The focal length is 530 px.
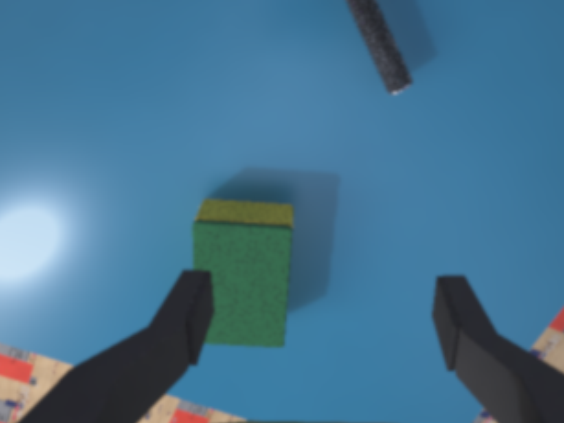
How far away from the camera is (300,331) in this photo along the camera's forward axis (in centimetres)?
46.1

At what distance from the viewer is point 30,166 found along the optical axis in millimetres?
402

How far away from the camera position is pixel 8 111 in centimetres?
38.3

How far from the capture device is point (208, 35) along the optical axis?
351 mm

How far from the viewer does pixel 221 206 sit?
0.394 metres

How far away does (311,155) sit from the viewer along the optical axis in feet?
1.267
